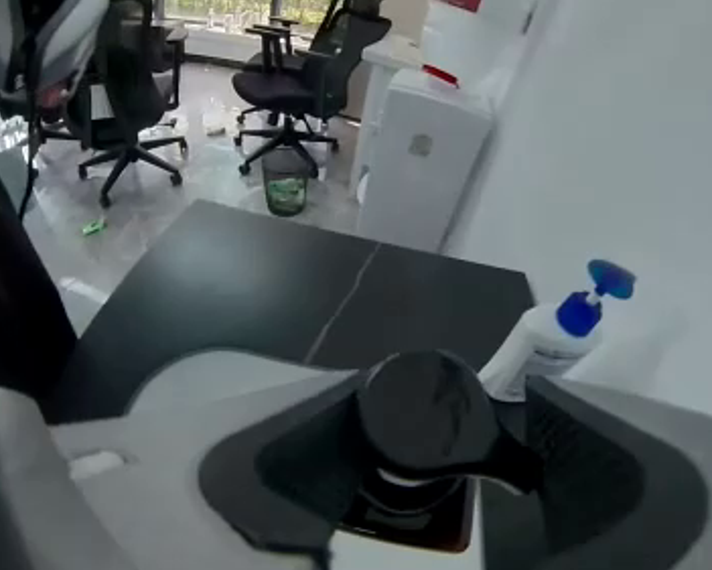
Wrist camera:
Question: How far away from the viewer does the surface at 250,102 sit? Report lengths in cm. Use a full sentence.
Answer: The range from the camera to the surface at 250,102 is 146.3 cm.

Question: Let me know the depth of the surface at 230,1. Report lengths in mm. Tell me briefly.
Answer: The depth of the surface at 230,1 is 2629 mm.

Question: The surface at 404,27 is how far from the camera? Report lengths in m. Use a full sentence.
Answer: The camera sees the surface at 404,27 at a depth of 2.062 m.

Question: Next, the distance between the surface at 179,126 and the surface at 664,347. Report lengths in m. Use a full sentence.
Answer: The vector from the surface at 179,126 to the surface at 664,347 has a length of 2.646 m.

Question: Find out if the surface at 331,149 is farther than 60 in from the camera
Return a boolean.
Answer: true

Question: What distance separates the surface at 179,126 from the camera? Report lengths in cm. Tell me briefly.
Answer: The depth of the surface at 179,126 is 199.7 cm.

